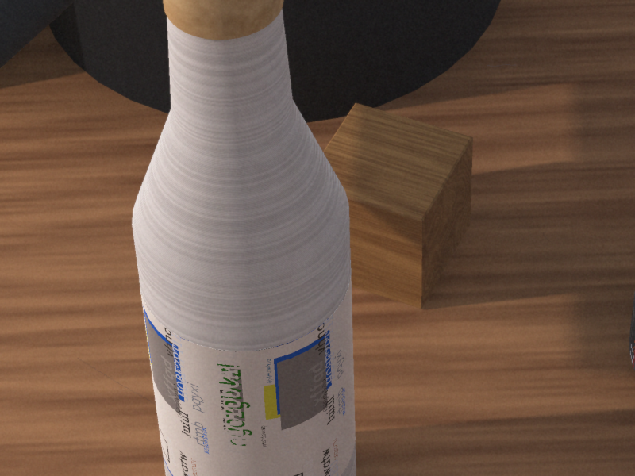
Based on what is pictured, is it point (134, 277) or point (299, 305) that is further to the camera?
point (134, 277)

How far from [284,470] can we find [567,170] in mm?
218

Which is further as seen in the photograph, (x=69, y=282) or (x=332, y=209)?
(x=69, y=282)

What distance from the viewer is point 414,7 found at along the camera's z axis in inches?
30.55

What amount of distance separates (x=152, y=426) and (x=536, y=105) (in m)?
0.209

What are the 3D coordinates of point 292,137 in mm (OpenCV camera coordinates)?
(-7, -26, 540)

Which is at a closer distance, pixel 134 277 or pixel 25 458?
pixel 25 458

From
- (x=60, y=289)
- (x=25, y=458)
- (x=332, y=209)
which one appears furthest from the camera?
(x=60, y=289)

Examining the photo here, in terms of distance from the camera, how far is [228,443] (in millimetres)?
597

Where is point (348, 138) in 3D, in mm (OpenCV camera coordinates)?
(11, -35, 725)

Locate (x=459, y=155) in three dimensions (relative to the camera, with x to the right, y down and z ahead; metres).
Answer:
(0.049, -0.029, 0.718)

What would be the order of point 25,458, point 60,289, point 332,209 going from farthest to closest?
point 60,289
point 25,458
point 332,209

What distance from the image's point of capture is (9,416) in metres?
0.701

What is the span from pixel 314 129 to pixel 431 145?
0.277ft

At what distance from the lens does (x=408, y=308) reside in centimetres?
73.0

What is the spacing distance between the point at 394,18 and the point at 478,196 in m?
0.074

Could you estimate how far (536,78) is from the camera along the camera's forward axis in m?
0.811

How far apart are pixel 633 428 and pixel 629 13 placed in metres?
0.214

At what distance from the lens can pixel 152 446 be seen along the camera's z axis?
690 mm

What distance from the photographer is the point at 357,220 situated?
71.1 cm

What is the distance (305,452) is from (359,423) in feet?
0.297

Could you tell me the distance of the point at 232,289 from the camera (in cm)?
54.9

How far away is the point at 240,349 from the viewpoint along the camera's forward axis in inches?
22.29
